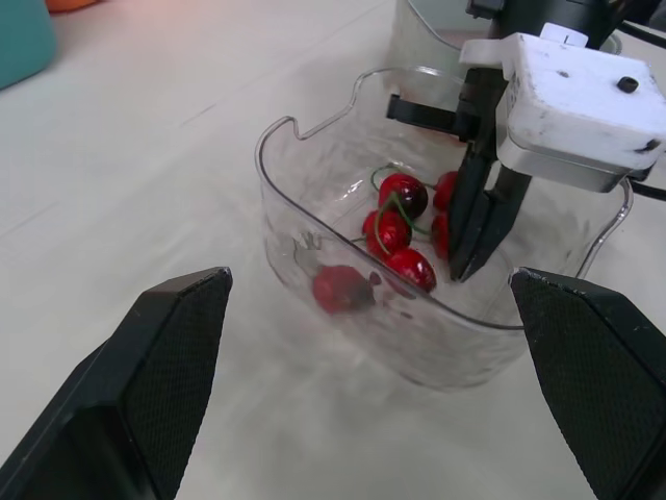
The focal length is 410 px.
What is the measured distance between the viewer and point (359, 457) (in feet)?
0.59

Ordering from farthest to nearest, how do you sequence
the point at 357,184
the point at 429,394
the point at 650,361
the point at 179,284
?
the point at 357,184, the point at 429,394, the point at 179,284, the point at 650,361

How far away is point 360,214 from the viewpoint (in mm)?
270

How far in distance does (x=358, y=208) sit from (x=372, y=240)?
0.05 m

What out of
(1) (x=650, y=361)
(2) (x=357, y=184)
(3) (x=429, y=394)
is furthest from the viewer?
(2) (x=357, y=184)

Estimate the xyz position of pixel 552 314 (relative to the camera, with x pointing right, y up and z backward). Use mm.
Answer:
(45, -12, -85)

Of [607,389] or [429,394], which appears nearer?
[607,389]

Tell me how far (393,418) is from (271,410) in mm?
57

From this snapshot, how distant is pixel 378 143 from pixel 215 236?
135 mm

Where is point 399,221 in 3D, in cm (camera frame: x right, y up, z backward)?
(3.5, 1.8, -23.2)

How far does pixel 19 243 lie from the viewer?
23.9 cm

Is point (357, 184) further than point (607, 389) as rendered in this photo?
Yes

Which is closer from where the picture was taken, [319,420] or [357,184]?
[319,420]

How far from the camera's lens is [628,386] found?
6.2 centimetres

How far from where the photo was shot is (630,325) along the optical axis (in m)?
0.07

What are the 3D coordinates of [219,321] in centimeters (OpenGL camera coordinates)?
(-2.7, -1.5, -9.4)

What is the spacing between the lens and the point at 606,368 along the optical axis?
6.7 centimetres

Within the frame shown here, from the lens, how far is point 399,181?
0.25 meters

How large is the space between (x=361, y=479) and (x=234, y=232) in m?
0.15

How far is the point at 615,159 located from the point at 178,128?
0.30 metres

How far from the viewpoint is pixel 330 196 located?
0.28 m

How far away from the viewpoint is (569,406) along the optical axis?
77 mm

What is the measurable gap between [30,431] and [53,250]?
0.733 feet
